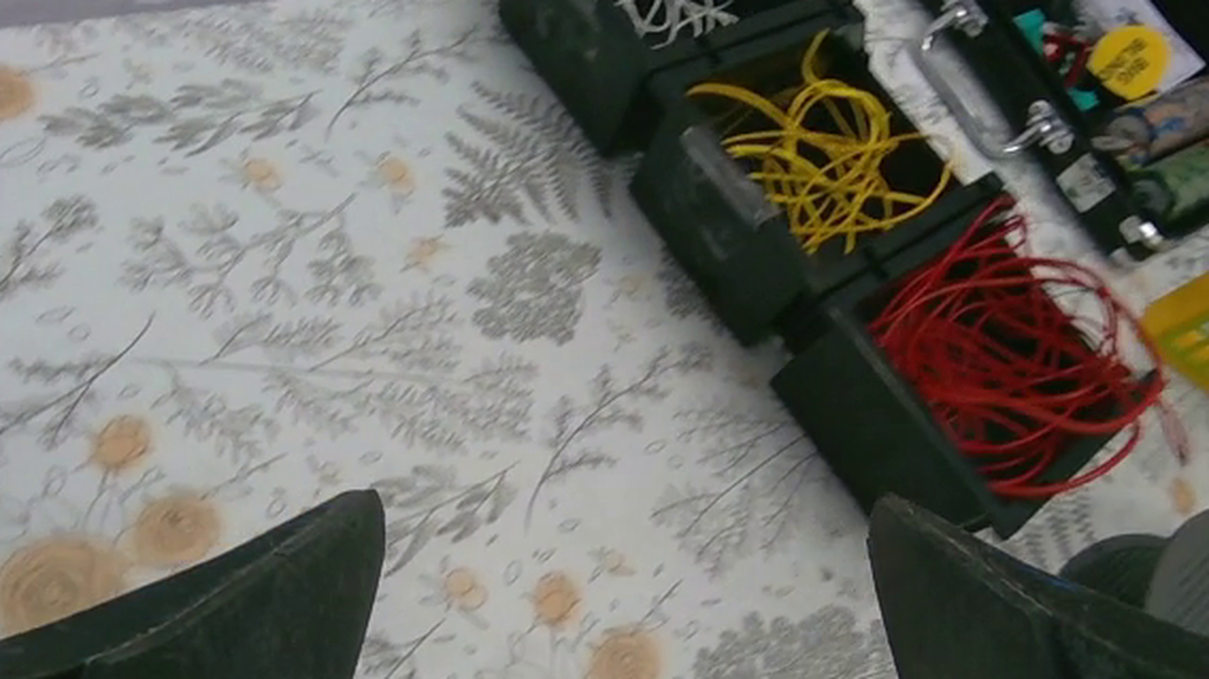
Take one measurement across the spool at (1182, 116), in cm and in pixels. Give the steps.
True size ≈ 3.5 cm
Edge pixels: (1172, 92), (1193, 141)
Size in the image = √((1193 − 1172)² + (141 − 92)²) = 53 px
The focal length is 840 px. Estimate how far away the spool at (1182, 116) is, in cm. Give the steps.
Depth = focal length × true size / size in the image = 840 × 3.5 / 53 = 55.5 cm
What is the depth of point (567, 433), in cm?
36.6
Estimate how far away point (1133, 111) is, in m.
0.536
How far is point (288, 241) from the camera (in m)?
0.358
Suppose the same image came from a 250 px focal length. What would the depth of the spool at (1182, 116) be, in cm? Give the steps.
Depth = focal length × true size / size in the image = 250 × 3.5 / 53 = 16.5 cm
